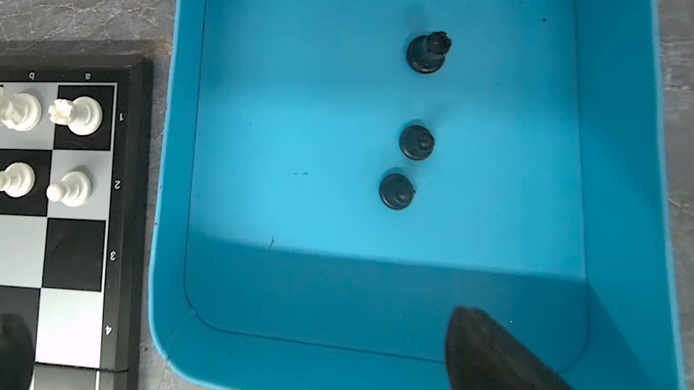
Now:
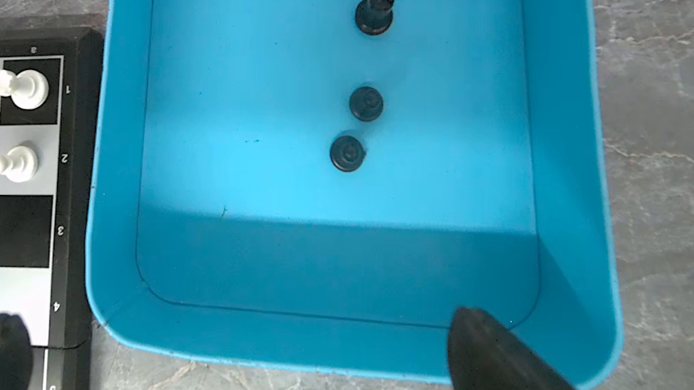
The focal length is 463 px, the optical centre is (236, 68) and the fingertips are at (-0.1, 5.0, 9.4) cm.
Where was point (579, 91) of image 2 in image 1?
[641, 136]
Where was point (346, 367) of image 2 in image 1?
out of view
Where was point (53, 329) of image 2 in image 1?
[105, 352]
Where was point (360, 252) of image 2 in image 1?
[407, 289]
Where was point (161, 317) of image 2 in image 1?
[208, 344]
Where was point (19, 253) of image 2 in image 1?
[72, 275]
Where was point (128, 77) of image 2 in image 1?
[184, 109]
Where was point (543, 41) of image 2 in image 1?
[601, 90]
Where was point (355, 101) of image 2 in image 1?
[405, 139]
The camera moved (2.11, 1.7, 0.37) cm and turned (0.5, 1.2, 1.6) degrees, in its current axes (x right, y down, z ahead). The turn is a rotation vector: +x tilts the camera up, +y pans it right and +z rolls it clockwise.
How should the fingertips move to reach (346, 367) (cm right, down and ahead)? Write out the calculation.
In image 1: out of view, so can't triangulate
Estimated depth ~ 15.4 cm
Right of the camera ~ 3.7 cm
Down from the camera ~ 9.3 cm
From the fingertips = (right, down, depth) - fingertips = (3.7, 9.3, 15.4) - (-0.1, 5.0, 9.4) = (3.8, 4.3, 6.0) cm
Would the fingertips close on that exact spot? no
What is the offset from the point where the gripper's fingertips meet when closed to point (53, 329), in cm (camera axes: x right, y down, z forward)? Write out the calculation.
In image 1: (105, 352)
Lens distortion: small
Corrected for the turn = (105, 352) rotated by (-0.5, -1.2, -1.6) degrees = (102, 363)
Disparity in x = 102 - 53 = 49 px
Pixels from centre = 102 - 236 = -134 px
Depth = (focal length * move right - pixels from centre * move ahead) / disparity = (463 * 2.11 - (-134) * 0.37) / 49 = (976.93 - (-49.58)) / 49 = 1026.51 / 49 = 20.9 cm
Right of the camera ~ -8.3 cm
Down from the camera ~ 11.0 cm
From the fingertips = (right, down, depth) - fingertips = (-8.3, 11.0, 20.9) - (-0.1, 5.0, 9.4) = (-8.2, 6.0, 11.5) cm
Would the fingertips close on that exact spot? no
